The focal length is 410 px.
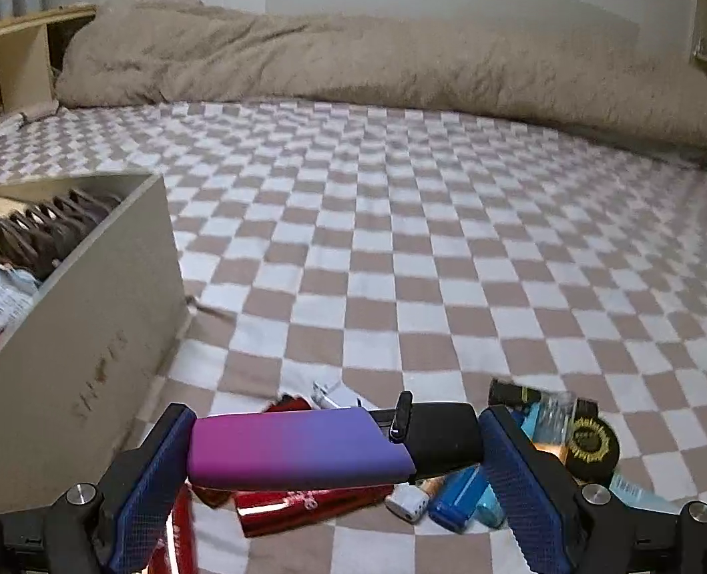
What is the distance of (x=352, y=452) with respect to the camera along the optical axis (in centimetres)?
9.8

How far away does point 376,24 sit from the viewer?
0.895 meters

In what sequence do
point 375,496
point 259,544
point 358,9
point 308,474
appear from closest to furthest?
point 308,474 → point 259,544 → point 375,496 → point 358,9

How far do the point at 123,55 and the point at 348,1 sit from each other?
643 mm

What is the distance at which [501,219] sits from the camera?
46.1 cm

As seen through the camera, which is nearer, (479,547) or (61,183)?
(479,547)

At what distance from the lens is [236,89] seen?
2.831 feet

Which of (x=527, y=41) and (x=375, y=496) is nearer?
(x=375, y=496)

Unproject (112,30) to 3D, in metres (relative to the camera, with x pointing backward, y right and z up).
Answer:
(-0.814, -0.641, 0.704)

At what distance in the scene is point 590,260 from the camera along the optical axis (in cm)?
39.9

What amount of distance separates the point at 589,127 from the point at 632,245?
0.508m

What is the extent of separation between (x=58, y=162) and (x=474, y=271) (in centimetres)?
70.3

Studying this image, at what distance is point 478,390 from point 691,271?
0.388 m

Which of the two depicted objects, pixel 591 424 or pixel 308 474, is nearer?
pixel 308 474

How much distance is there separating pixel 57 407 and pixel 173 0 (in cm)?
120.5

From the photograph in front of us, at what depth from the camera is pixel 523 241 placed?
42.2cm

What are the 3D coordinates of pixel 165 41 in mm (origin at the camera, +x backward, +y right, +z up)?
(-835, -471, 633)

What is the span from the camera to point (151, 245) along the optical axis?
238mm

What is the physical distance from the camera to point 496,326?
1.017 feet

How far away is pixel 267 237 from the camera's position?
0.397 meters

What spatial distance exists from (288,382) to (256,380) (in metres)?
0.021

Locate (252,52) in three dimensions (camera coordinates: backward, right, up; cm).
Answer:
(-86.7, -24.1, 57.4)

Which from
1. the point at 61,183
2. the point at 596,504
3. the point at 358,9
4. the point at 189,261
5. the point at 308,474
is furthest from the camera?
the point at 358,9
